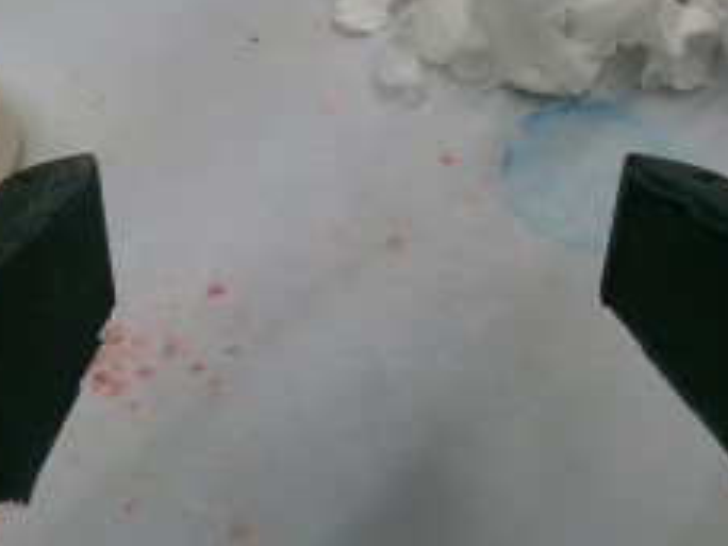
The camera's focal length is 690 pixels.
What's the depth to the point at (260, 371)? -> Maybe 0.156 m.
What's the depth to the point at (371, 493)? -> Maybe 0.138 m.
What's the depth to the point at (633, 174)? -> Maybe 0.099 m.
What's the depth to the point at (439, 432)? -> Maybe 0.143 m.
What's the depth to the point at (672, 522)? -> Maybe 0.130 m.
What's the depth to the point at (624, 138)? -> Maybe 0.179 m.
